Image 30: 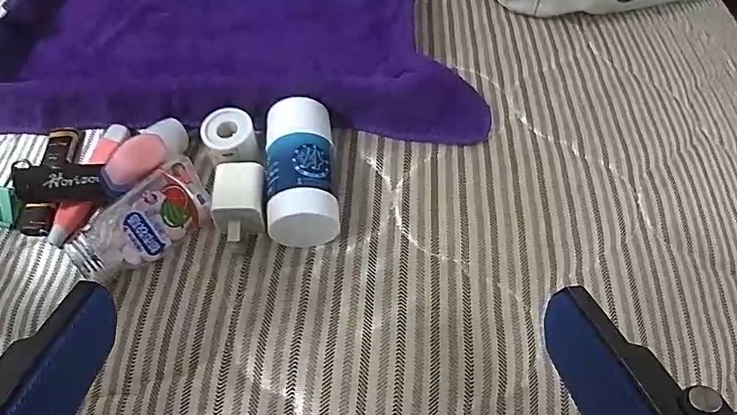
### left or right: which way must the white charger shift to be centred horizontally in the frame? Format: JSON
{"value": "right"}

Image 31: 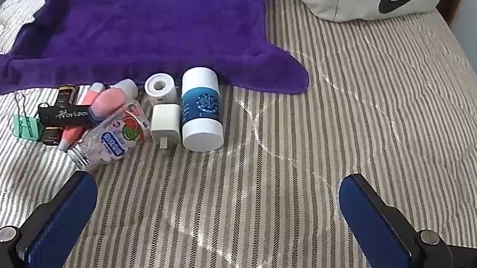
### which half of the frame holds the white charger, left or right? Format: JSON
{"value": "left"}

